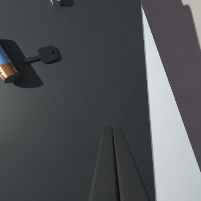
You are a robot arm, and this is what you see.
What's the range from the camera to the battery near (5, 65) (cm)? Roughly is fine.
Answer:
17 cm
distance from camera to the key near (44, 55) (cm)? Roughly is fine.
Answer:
20 cm
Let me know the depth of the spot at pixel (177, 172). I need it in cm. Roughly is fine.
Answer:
22 cm
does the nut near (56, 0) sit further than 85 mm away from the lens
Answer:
yes
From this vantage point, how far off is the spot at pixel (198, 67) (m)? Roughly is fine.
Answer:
0.50 m
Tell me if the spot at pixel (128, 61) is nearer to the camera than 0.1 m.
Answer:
no
